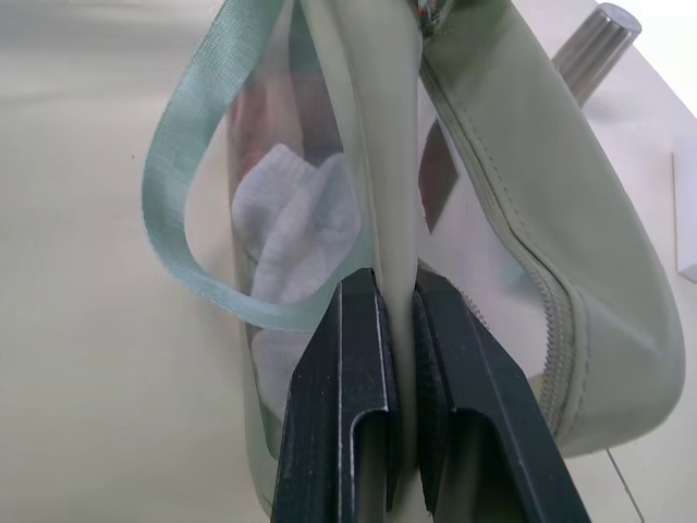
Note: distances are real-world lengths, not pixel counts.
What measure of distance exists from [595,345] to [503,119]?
6.1 centimetres

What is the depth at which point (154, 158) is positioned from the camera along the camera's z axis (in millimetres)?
158

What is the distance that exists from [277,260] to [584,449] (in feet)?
0.488

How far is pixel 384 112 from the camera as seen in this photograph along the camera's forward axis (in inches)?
3.50

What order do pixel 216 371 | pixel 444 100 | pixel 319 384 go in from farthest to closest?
pixel 216 371, pixel 444 100, pixel 319 384

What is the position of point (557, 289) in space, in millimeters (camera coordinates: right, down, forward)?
(46, 6, 92)

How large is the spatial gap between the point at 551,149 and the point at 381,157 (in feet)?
0.167

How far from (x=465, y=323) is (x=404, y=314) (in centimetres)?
1.1

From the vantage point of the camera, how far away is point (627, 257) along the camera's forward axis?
0.099 m

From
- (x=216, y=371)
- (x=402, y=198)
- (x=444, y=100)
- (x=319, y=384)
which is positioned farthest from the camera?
(x=216, y=371)

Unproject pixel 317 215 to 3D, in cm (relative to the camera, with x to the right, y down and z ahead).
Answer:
(-1.2, -2.2, 20.8)

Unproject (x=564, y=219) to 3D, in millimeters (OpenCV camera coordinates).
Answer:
(53, -10, 102)

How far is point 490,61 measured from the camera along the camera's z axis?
11.6cm

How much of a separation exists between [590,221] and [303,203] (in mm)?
135

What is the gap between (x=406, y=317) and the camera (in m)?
0.074

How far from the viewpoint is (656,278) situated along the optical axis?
98mm

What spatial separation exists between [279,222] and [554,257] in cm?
14.0

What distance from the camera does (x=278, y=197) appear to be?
216mm

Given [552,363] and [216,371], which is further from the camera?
[216,371]

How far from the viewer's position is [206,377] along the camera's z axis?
7.61 inches

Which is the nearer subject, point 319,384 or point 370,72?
point 319,384

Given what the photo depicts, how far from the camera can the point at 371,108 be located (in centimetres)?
8.9

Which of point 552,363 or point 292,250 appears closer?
point 552,363
